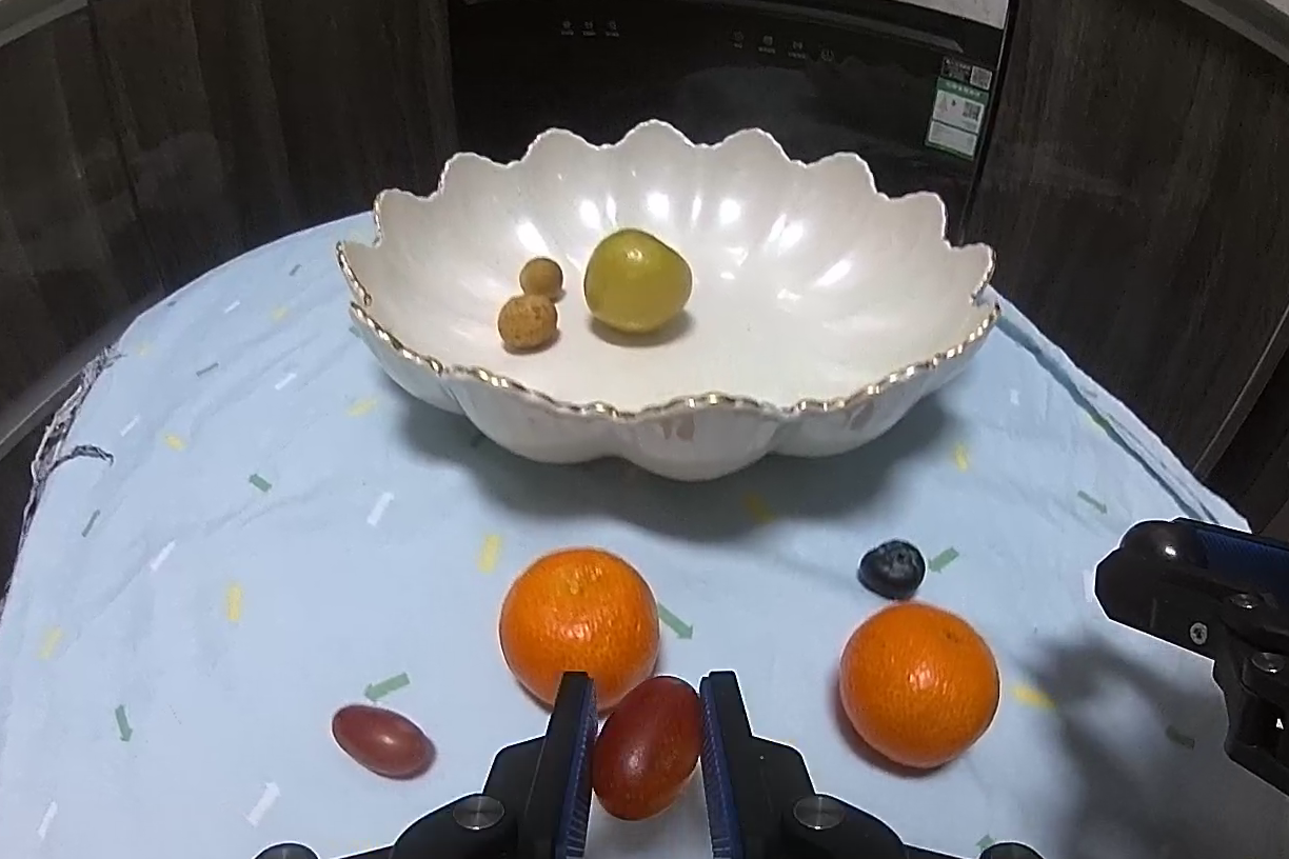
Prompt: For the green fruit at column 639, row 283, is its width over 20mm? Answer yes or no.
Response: Yes

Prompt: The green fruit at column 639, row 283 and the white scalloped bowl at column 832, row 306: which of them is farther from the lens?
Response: white scalloped bowl

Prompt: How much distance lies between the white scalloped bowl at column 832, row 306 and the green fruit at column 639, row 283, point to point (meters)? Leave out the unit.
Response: 0.109

